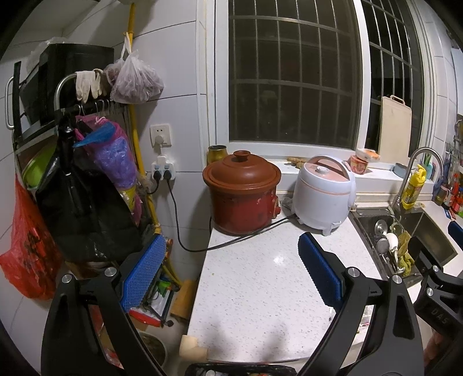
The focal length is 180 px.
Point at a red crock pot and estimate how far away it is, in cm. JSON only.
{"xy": [242, 182], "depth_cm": 45.6}
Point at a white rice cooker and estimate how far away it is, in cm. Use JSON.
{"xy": [323, 199], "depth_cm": 46.1}
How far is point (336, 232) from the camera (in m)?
0.524
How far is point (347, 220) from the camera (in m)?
0.576
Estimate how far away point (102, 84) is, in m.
0.372
